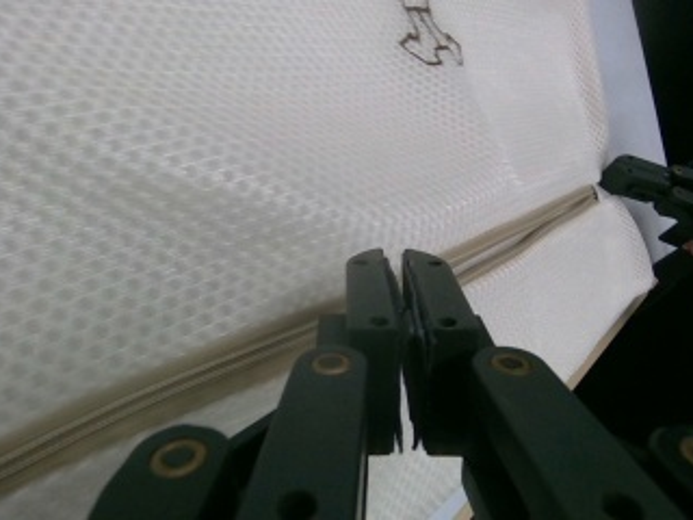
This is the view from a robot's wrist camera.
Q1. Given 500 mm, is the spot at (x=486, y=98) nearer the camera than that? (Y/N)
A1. Y

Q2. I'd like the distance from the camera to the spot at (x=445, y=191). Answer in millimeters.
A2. 199 mm

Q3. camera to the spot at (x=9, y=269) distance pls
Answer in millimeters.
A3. 96 mm

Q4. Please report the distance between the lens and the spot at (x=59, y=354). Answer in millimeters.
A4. 101 mm

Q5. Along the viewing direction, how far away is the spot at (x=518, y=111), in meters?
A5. 0.254 m

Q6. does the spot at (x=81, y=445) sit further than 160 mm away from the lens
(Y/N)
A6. N

